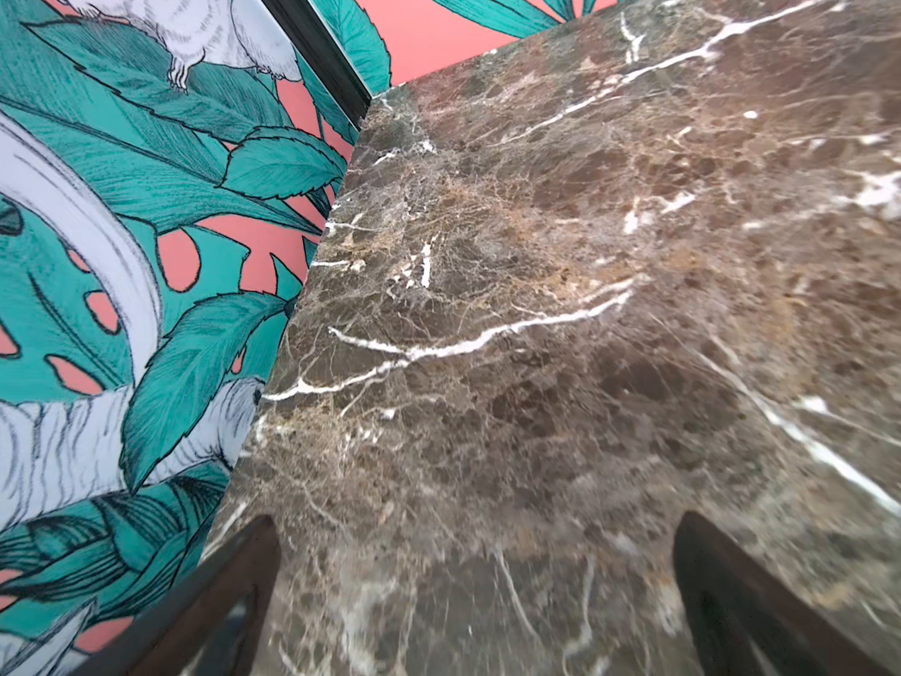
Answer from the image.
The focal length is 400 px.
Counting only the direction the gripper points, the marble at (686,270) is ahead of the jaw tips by 15 cm.
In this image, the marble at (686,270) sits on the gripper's right.
